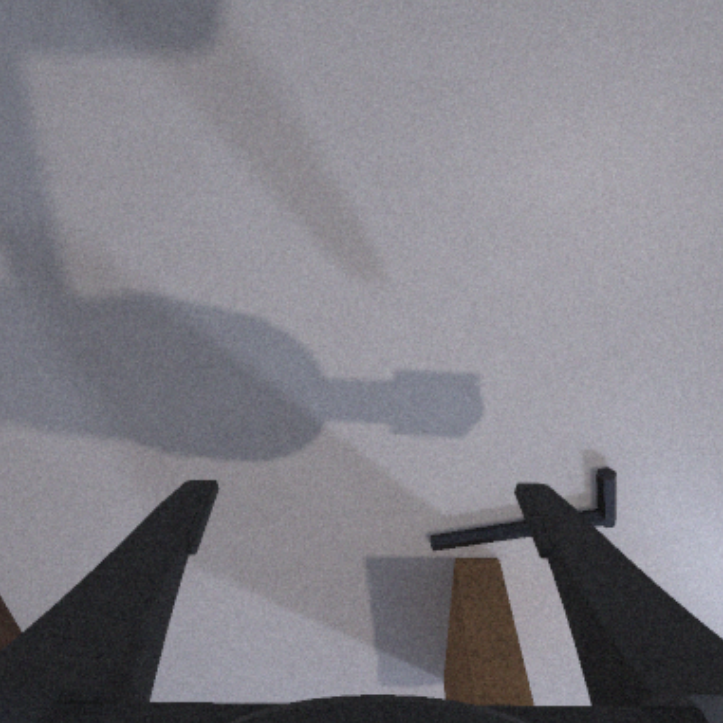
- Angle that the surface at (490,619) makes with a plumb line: 0 deg
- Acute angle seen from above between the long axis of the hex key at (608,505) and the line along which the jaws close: 20 deg
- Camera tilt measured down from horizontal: 59 deg
